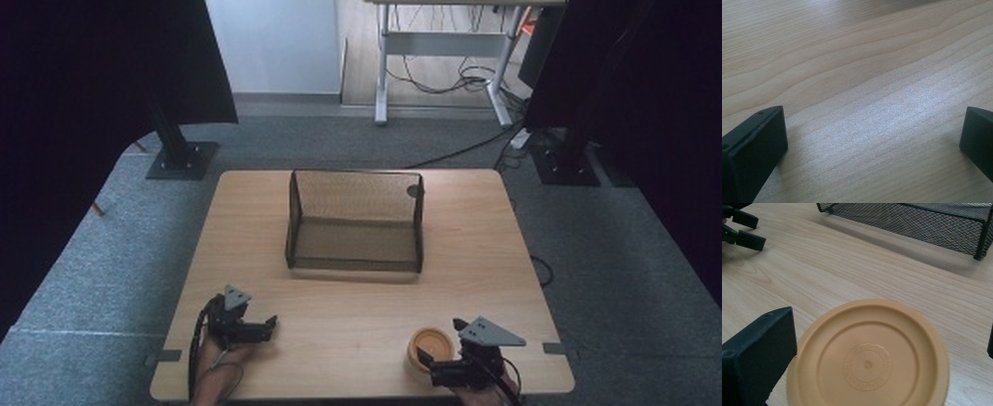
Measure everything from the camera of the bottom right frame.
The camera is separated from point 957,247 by 23.7 cm.
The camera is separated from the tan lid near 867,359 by 10.7 cm.
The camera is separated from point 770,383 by 7.4 cm.
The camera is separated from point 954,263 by 25.2 cm.
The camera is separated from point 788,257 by 33.1 cm.
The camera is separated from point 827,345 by 11.6 cm.
